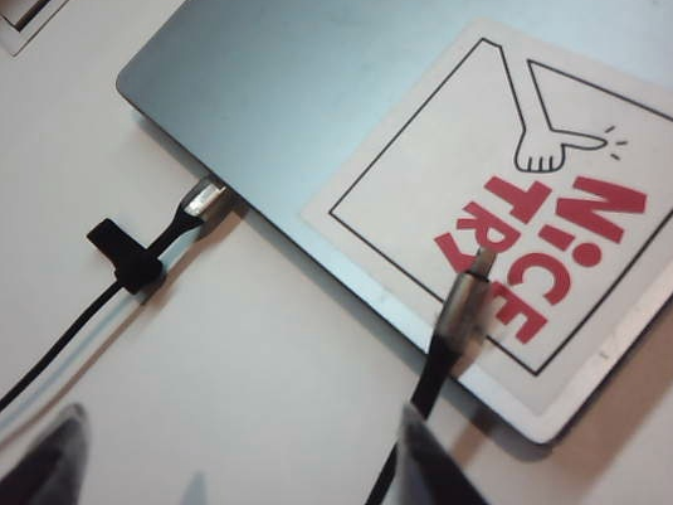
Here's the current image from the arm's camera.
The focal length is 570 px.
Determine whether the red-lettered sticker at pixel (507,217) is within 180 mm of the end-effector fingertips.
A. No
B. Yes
B. Yes

